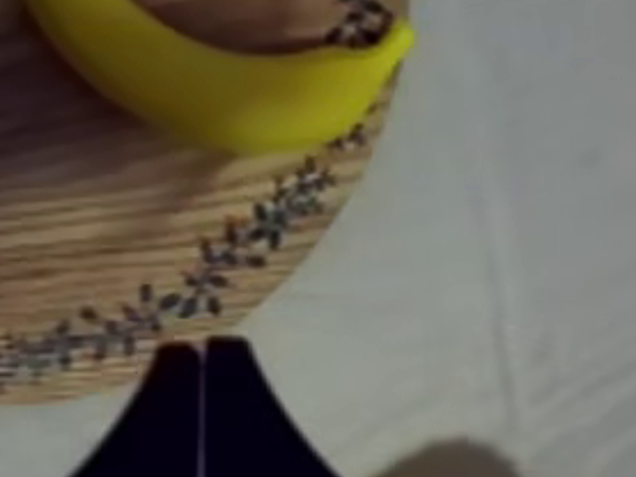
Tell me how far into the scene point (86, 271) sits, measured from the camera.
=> Roughly 309 mm from the viewpoint.
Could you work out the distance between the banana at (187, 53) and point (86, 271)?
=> It's about 88 mm.
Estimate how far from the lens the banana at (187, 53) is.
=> 276 mm.
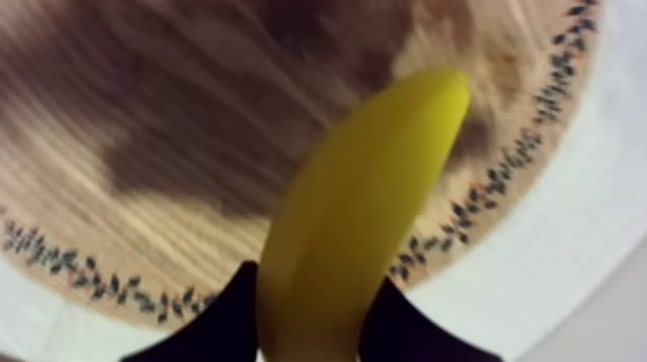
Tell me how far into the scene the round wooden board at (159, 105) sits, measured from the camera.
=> Roughly 137 mm from the viewpoint.
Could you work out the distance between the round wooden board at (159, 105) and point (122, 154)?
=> It's about 25 mm.
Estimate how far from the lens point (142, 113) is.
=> 137 mm.
